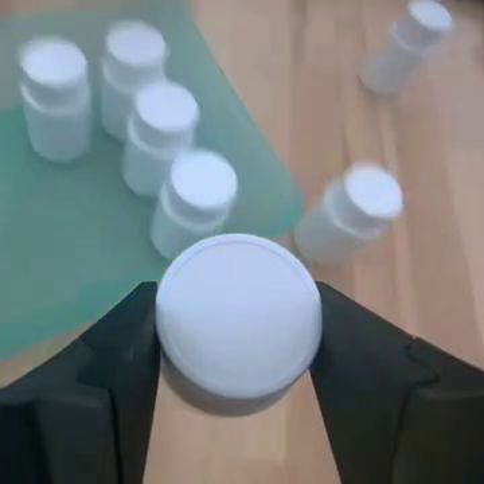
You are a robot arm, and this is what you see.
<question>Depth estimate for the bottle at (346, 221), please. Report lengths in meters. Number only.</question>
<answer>0.259</answer>
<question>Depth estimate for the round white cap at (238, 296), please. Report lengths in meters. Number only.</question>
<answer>0.094</answer>
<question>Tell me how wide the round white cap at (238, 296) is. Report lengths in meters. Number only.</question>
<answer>0.034</answer>
